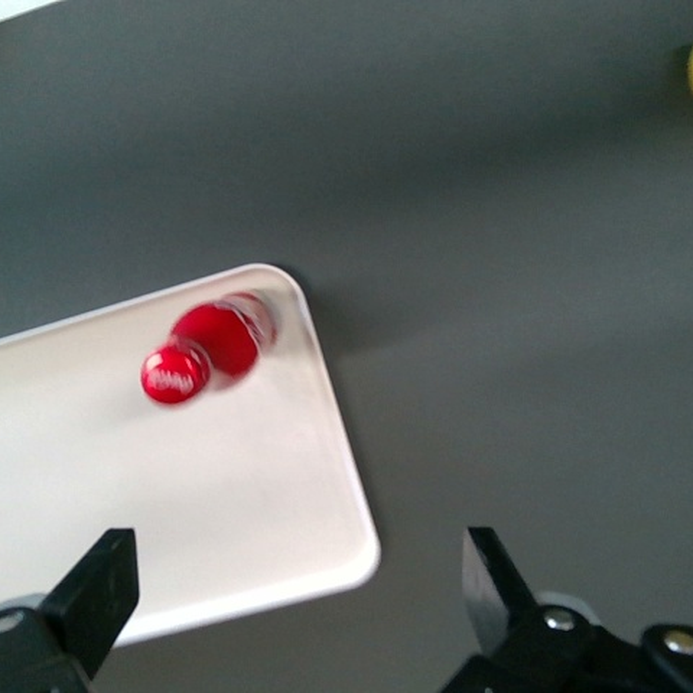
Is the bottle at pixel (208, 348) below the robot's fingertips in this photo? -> No.
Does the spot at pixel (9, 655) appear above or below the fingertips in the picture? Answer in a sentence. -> In the picture, the spot at pixel (9, 655) is below the fingertips.
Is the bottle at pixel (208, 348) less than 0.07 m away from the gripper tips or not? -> no
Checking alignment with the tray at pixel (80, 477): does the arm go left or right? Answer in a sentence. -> From the hand's current position, the tray at pixel (80, 477) is to the left.
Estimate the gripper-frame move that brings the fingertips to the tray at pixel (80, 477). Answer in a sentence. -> In the end effector's own frame, reaching the tray at pixel (80, 477) takes a move of 0.192 m left, 0.087 m down and 0.278 m forward.
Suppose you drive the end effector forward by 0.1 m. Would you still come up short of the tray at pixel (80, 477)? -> yes
